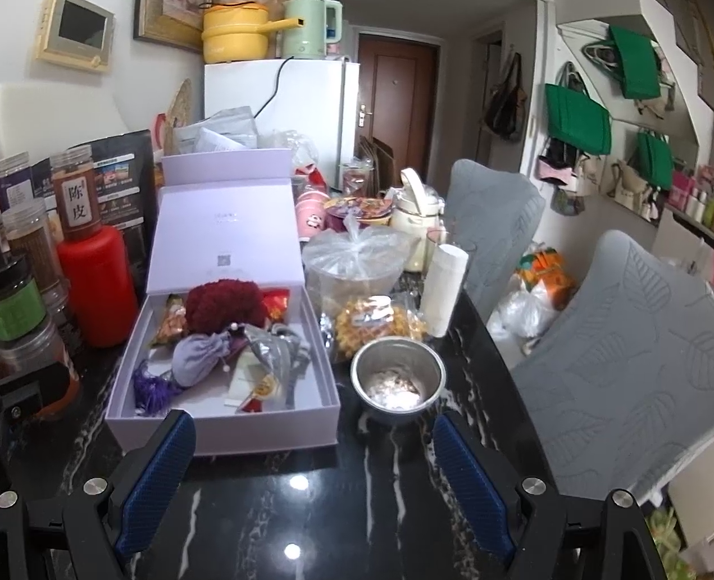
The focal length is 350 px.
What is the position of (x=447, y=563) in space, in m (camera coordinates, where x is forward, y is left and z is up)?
(0.219, -0.086, -0.227)

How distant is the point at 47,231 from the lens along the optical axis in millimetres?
265

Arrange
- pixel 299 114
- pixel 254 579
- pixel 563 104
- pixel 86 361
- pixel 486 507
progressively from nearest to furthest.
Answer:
1. pixel 486 507
2. pixel 254 579
3. pixel 86 361
4. pixel 299 114
5. pixel 563 104

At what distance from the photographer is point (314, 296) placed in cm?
48.1

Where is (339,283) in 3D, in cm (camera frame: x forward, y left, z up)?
(45.3, 2.3, 0.8)

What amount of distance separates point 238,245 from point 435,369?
0.320 metres

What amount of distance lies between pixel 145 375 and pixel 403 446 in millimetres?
299

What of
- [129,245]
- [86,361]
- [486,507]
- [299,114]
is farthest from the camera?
[299,114]

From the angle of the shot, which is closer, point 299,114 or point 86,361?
point 86,361

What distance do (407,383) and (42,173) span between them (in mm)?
585

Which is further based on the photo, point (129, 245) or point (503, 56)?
point (503, 56)

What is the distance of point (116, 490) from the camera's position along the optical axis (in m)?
0.060

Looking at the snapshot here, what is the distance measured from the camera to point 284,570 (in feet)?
0.663

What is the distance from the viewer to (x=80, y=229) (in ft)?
1.060

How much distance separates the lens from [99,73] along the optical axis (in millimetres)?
483

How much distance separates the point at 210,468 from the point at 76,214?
33.8cm

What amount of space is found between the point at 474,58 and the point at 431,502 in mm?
3506

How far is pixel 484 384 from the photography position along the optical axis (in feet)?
1.382

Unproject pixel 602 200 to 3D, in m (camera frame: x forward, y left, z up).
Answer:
(1.784, -1.608, 0.603)

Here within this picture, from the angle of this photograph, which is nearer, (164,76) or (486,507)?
(486,507)

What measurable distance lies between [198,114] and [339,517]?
4.122 feet

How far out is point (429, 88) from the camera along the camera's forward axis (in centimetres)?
342.9

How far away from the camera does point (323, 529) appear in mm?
240
